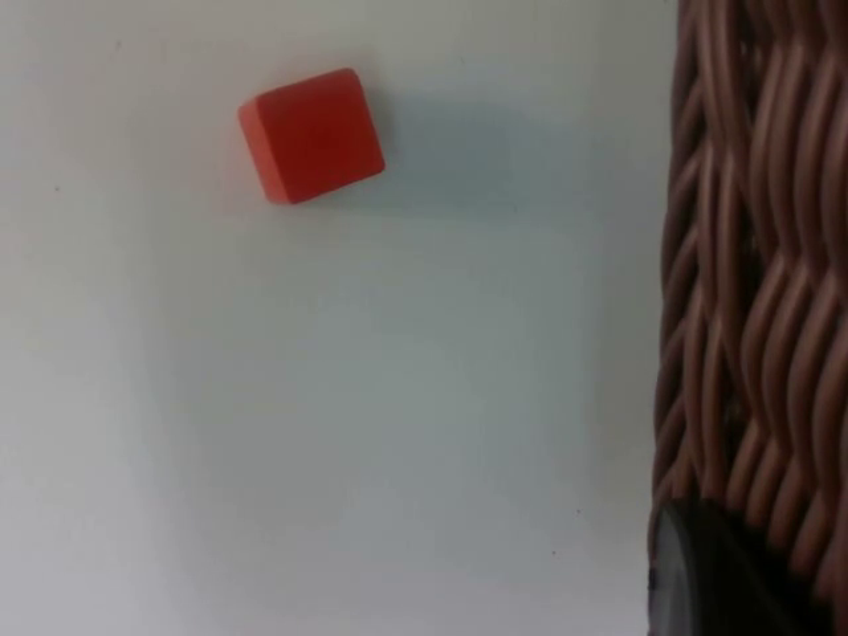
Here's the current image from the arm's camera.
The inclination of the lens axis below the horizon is 66 degrees.
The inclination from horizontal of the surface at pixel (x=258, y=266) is 0 degrees.
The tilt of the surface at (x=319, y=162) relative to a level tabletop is 3 degrees.
